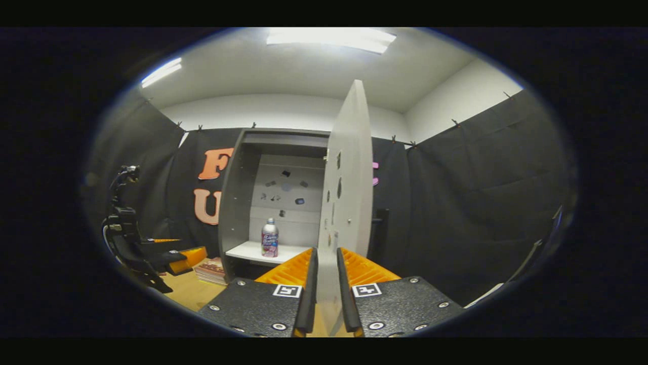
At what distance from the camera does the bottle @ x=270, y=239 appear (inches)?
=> The depth is 21.6 in.
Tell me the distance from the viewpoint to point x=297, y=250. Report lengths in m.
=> I'd estimate 0.719 m.
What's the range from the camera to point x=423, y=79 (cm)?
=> I'd estimate 141.3 cm.
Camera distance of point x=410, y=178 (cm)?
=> 127.5 cm, roughly.
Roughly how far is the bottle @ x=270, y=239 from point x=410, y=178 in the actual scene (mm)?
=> Approximately 1245 mm.
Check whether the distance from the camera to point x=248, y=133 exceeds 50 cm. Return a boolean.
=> True
